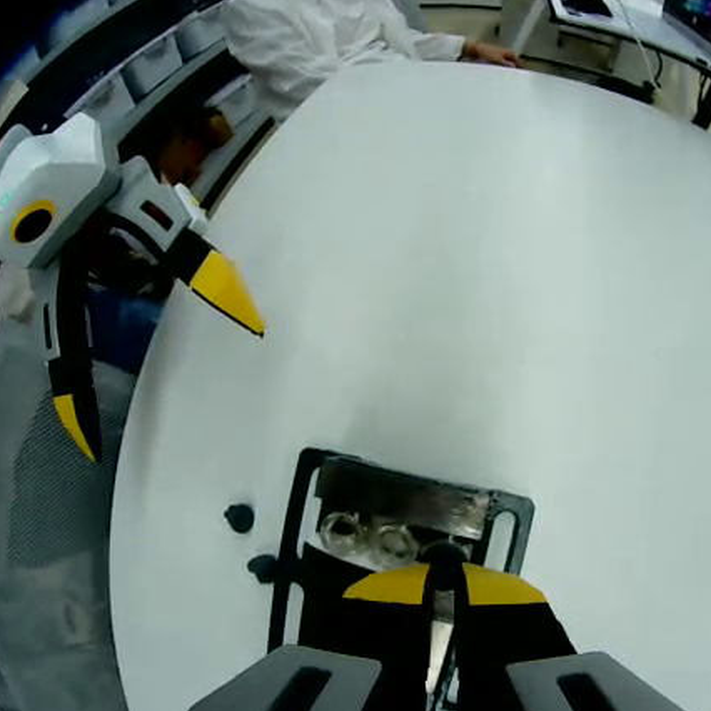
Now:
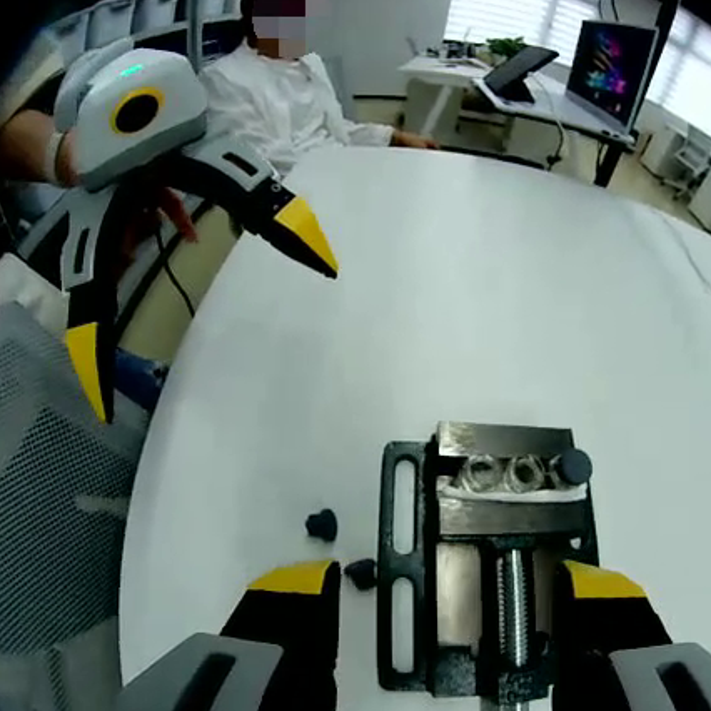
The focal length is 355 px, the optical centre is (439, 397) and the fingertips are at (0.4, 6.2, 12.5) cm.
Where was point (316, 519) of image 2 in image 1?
[233, 511]
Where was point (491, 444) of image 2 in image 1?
[369, 501]
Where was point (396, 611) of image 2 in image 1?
[290, 605]
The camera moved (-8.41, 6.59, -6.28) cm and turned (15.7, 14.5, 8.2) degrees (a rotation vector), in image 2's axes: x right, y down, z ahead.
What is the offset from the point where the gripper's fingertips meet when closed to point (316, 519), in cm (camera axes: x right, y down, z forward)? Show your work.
In image 1: (233, 511)
Lens distortion: too large to triangulate
Depth by eye ≈ 18.5 cm
Right of the camera ≈ -7.0 cm
Down from the camera ≈ 7.0 cm
Offset = (right, down, depth) − fingertips = (-7.0, 7.0, 18.5) − (0.4, 6.2, 12.5) = (-7.4, 0.8, 6.0) cm
Between the fingers? no
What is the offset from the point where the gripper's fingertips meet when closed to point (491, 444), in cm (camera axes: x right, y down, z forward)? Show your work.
In image 1: (369, 501)
Lens distortion: small
Corrected for the turn = (369, 501) rotated by (-15.7, -14.5, -8.2) degrees = (278, 654)
Disparity in x = 278 − 491 = -213 px
Pixels from centre = 278 − 439 = -161 px
Depth = (focal length × move right − pixels from centre × move ahead) ÷ disparity = (355 × (-8.41) − (-161) × (-6.28)) ÷ (-213) = (-2985.55 − 1011.08) ÷ (-213) = -3996.63 ÷ (-213) = 18.8 cm
Right of the camera = (x − centre x) × depth ÷ focal length = (491 − 439) × 18.8 ÷ 355 = 2.8 cm
Down from the camera = (y − centre y) × depth ÷ focal length = (444 − 397) × 18.8 ÷ 355 = 2.5 cm
Offset = (right, down, depth) − fingertips = (2.8, 2.5, 18.8) − (0.4, 6.2, 12.5) = (2.4, -3.7, 6.3) cm
Between the fingers? no
